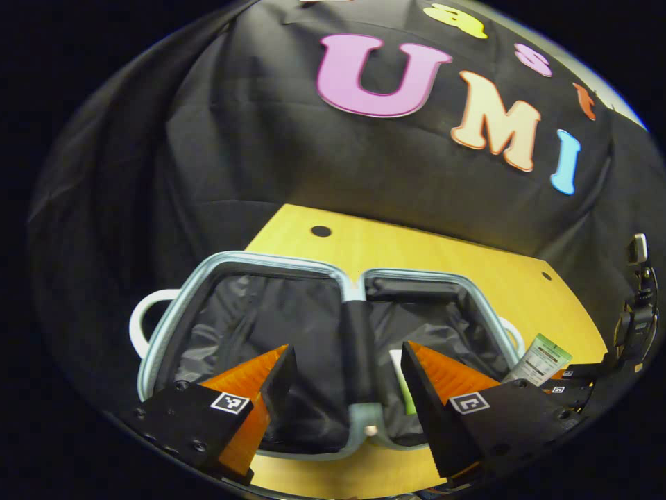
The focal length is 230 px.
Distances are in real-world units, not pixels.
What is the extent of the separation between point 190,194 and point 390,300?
0.673m

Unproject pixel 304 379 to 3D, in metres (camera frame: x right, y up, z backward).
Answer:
(-0.035, -0.160, -0.204)

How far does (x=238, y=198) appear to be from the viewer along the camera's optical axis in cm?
64.3

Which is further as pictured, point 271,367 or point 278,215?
point 278,215

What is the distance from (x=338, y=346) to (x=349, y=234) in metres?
0.384

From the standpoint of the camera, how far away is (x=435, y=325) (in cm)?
32.3

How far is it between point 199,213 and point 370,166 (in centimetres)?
56.4

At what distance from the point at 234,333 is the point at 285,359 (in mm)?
155

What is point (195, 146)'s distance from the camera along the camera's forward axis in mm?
497

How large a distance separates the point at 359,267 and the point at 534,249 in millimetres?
813

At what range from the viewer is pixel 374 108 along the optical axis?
1.438 ft

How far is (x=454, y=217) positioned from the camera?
2.048ft

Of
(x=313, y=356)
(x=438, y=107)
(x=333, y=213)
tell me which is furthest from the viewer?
(x=333, y=213)

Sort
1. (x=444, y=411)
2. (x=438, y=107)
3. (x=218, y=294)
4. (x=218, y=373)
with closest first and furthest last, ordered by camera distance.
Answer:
(x=444, y=411)
(x=218, y=373)
(x=218, y=294)
(x=438, y=107)

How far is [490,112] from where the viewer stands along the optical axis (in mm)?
384

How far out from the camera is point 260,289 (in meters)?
0.316

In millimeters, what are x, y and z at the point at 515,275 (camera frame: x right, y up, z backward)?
(577, -90, -529)

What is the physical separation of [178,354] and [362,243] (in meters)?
0.476

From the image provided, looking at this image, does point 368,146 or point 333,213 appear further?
point 333,213

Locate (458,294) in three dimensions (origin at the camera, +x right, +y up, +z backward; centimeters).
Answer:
(22.9, -9.2, -35.5)

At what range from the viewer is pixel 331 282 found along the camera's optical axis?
13.14 inches

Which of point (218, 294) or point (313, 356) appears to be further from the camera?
point (218, 294)

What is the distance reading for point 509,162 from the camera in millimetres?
468
